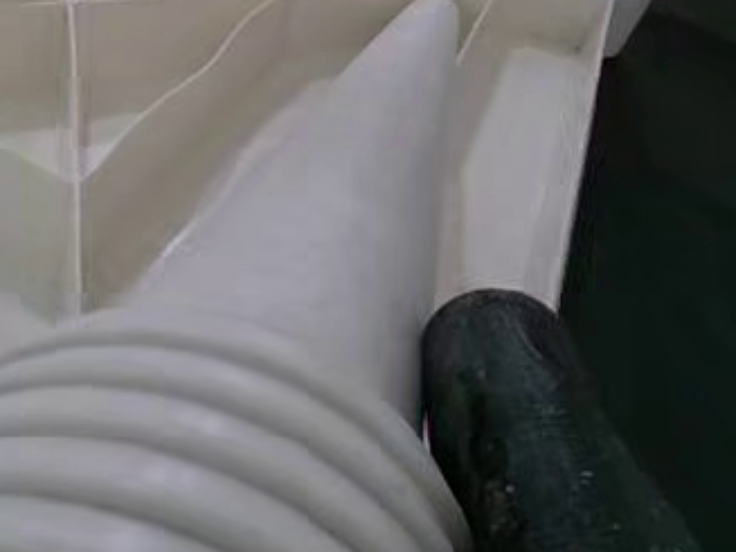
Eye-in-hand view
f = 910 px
**Please report the distance between the lens and point (259, 404). (in centimetres)**
7.4

**Need to know if point (424, 323) is further from the camera than point (379, 456). Yes or no?**
Yes

**distance from camera to point (453, 388)? (in centimetres)**
8.3

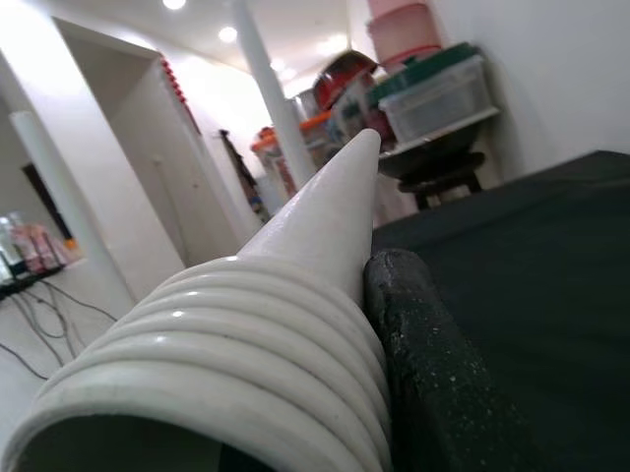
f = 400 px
**Please report the distance between the lens and point (206, 267). (in centimetres)**
7.9

**Need to know if point (483, 63) is further from the camera than point (233, 303). Yes or no?**
Yes

**distance from camera to point (453, 86)? (in centimetres)**
106.3

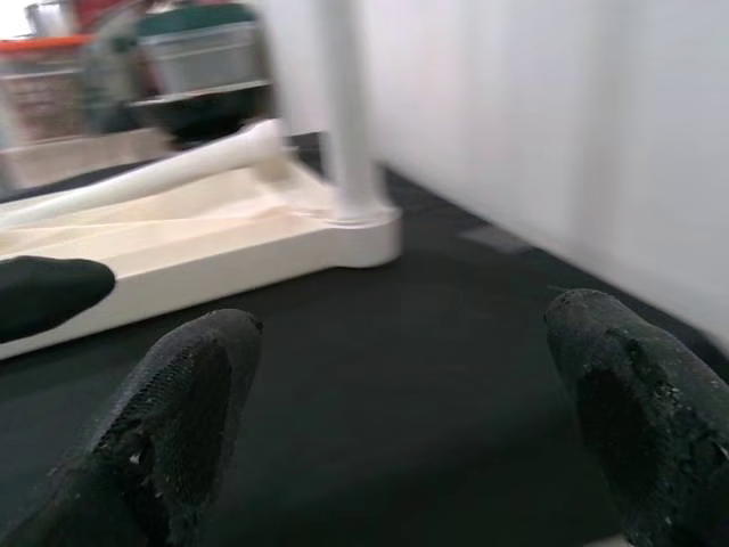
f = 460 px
**Please report the distance between the lens and point (301, 492). (in centimetres)**
21.8

**Need to know if point (345, 160) is further from the camera than point (647, 520). Yes or no?**
Yes

**distance from camera to point (27, 300)? (in centimetres)**
16.7

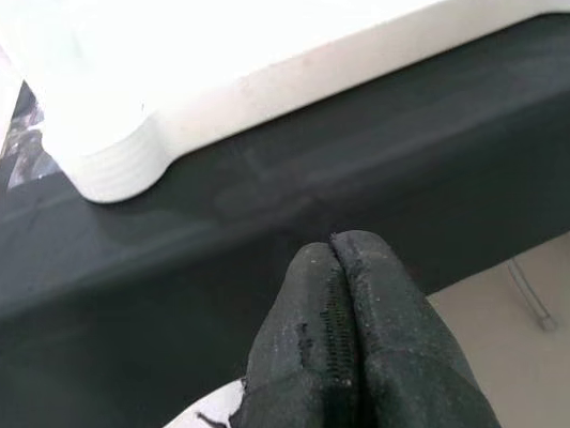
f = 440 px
**Please report the distance between the lens and point (344, 317). (in centimetres)**
6.9

**Need to know if point (347, 273) is further from the camera than point (227, 110). Yes or no?**
No

**distance from camera to point (250, 213)? (in centimetres)**
22.1

